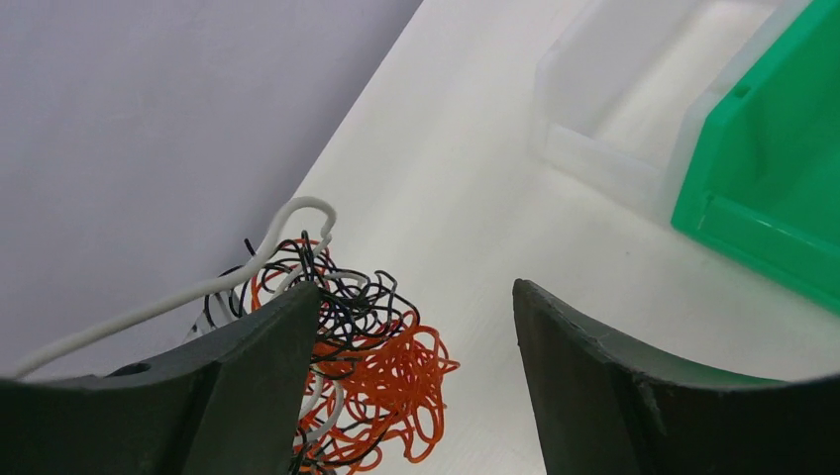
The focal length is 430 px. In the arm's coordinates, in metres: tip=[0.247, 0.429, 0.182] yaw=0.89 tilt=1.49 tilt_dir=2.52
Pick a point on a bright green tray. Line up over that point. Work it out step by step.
Bright green tray: at (730, 207)
Going straight down, the gripper lands at: (584, 385)
Gap right in the image ≈ 0.104 m
Gap up in the image ≈ 0.061 m
Image right, in the arm's axes = (cos(yaw), sin(yaw)) = (cos(0.89), sin(0.89)) = (0.629, 0.777)
Image up, in the arm's axes = (-sin(yaw), cos(yaw)) = (-0.777, 0.629)
Move = gap right × image right + gap up × image up = 0.104 × (0.629, 0.777) + 0.061 × (-0.777, 0.629) = (0.018, 0.119) m
Target = tip + move = (0.247, 0.429) + (0.018, 0.119) = (0.265, 0.548) m
Distance to move = √(0.018² + 0.119²) = 0.120 m
Lined up to begin with (within 0.02 m)? 0.120 ≥ 0.02, so no
